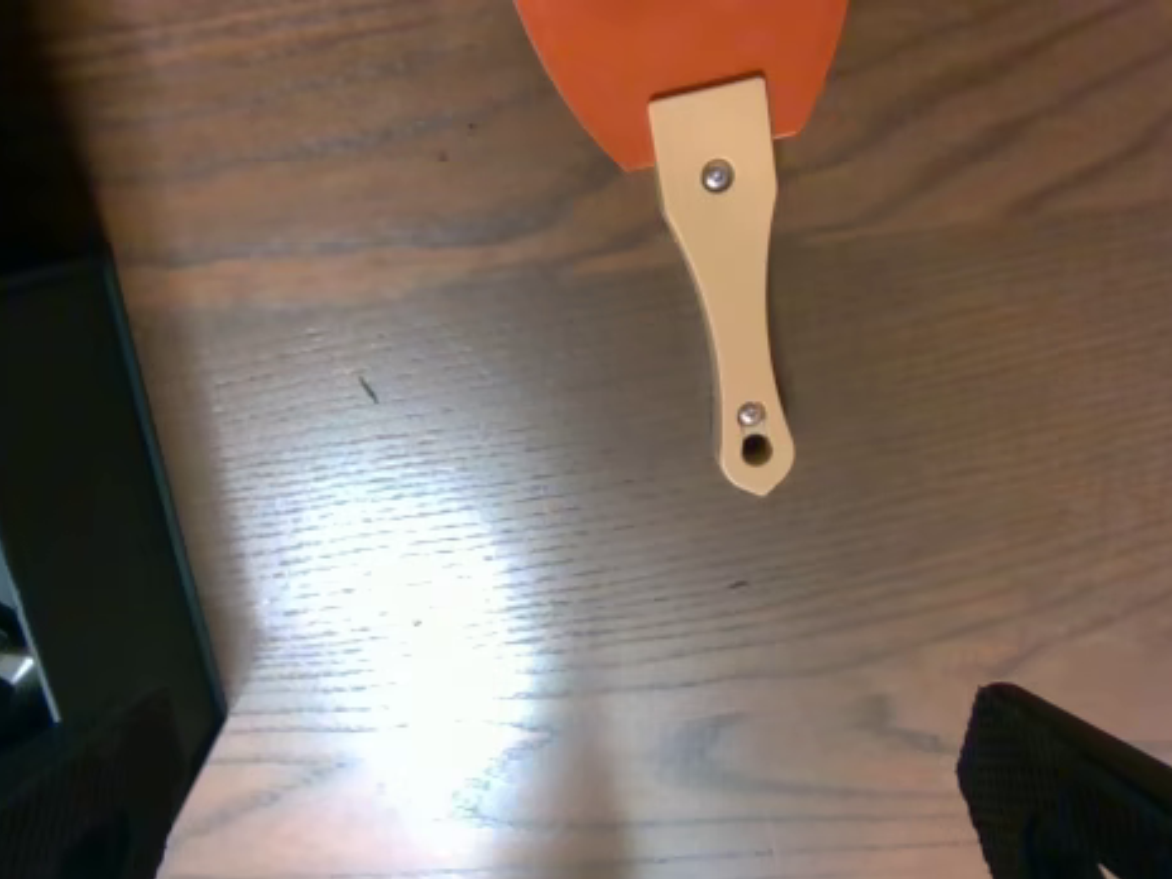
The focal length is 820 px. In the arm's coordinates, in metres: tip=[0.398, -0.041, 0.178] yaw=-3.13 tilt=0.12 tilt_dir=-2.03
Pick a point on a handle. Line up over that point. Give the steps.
Handle: at (711, 122)
Going straight down, the gripper lands at: (539, 374)
Gap right in the image ≈ 0.049 m
Gap up in the image ≈ 0.078 m
Image right, in the arm's axes = (cos(yaw), sin(yaw)) = (cos(-3.13), sin(-3.13)) = (-1.000, -0.012)
Image up, in the arm's axes = (-sin(yaw), cos(yaw)) = (0.012, -1.000)
Move = gap right × image right + gap up × image up = 0.049 × (-1.000, -0.012) + 0.078 × (0.012, -1.000) = (-0.048, -0.079) m
Goal = tip + move = (0.398, -0.041) + (-0.048, -0.079) = (0.350, -0.120) m
Length of the move = √((-0.048)² + (-0.079)²) = 0.092 m
Already lined up (within 0.02 m)? 0.092 ≥ 0.02, so no
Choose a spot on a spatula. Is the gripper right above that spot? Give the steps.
Spatula: at (688, 77)
Going straight down, the gripper lands at: (539, 374)
Gap right in the image ≈ 0.042 m
Gap up in the image ≈ 0.091 m
Image right, in the arm's axes = (cos(yaw), sin(yaw)) = (cos(-3.13), sin(-3.13)) = (-1.000, -0.012)
Image up, in the arm's axes = (-sin(yaw), cos(yaw)) = (0.012, -1.000)
Move = gap right × image right + gap up × image up = 0.042 × (-1.000, -0.012) + 0.091 × (0.012, -1.000) = (-0.041, -0.092) m
Goal = tip + move = (0.398, -0.041) + (-0.041, -0.092) = (0.357, -0.133) m
Length of the move = √((-0.041)² + (-0.092)²) = 0.101 m
Lined up (within 0.02 m)? 0.101 ≥ 0.02, so no
